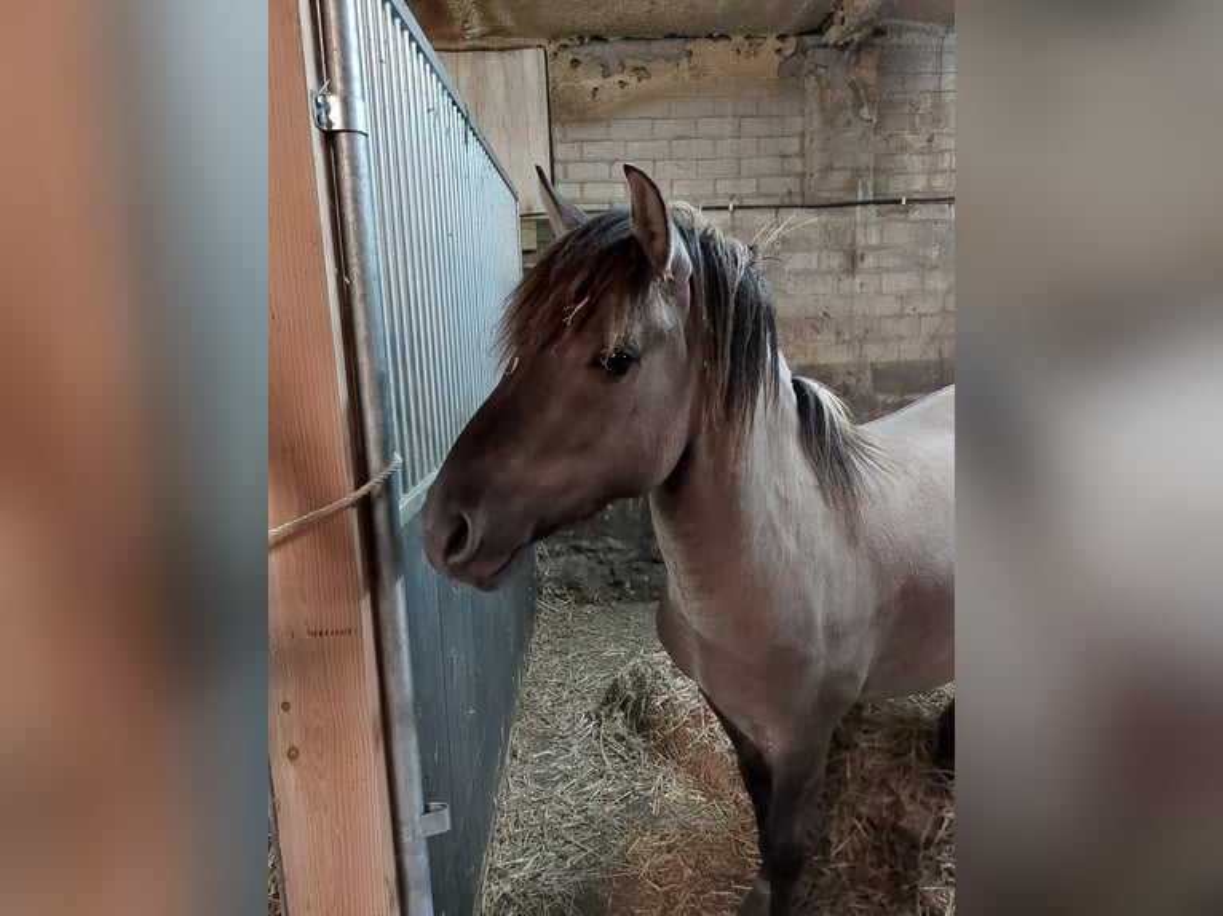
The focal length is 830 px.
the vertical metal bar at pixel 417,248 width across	0.02 metres
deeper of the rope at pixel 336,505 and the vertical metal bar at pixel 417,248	The vertical metal bar
